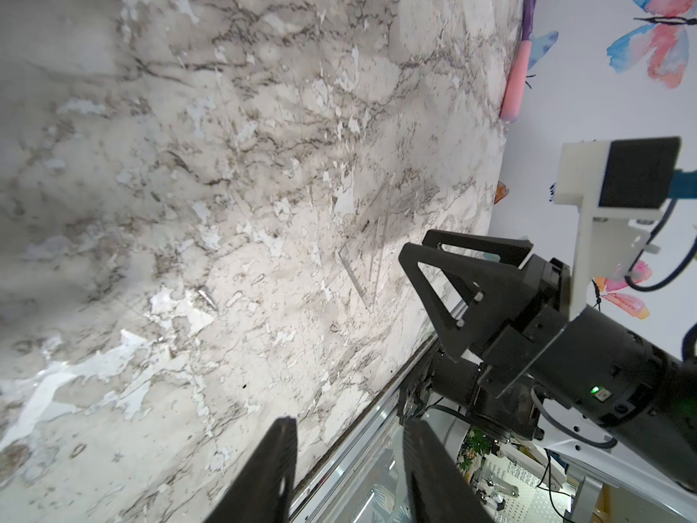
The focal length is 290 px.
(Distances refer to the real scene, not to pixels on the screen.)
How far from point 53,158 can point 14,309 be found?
0.046 metres

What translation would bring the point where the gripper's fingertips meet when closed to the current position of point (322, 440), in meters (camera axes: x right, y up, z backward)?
(-0.024, -0.099, -0.168)

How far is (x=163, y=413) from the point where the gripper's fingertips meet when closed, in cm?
9.9

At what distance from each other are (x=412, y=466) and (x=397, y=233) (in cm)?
22.2

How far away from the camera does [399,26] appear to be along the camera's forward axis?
0.216 meters

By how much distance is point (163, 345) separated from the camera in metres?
0.131

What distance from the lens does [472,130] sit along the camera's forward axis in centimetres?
39.3

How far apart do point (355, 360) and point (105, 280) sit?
0.213 m

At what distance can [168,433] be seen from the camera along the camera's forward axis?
14.1cm

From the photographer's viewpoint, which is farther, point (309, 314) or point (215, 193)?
point (309, 314)

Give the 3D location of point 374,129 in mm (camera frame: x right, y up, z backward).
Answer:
(20, 92, -220)

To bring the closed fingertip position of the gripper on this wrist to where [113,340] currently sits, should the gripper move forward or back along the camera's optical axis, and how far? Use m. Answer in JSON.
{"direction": "forward", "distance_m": 0.020}

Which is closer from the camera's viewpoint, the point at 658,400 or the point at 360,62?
the point at 658,400

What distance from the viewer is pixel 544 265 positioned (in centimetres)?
18.1

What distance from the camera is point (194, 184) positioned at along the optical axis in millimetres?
126

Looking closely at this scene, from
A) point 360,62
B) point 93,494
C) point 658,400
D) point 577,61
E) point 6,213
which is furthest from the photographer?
point 577,61

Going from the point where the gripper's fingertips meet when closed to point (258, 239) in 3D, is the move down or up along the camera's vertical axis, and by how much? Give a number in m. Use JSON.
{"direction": "up", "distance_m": 0.063}

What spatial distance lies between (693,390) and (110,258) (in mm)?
266

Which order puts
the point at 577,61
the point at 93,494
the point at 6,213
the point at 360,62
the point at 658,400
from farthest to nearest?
the point at 577,61 > the point at 360,62 > the point at 658,400 > the point at 93,494 > the point at 6,213

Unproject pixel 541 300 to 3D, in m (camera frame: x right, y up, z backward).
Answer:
(0.104, -0.020, -0.157)

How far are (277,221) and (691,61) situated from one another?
0.650m

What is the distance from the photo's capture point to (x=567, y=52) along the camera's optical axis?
0.505 m

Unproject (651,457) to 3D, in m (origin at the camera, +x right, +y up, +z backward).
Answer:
(0.156, -0.094, -0.148)

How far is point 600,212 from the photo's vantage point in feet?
0.440

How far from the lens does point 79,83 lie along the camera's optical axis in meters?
0.092

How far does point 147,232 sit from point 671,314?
74.1 centimetres
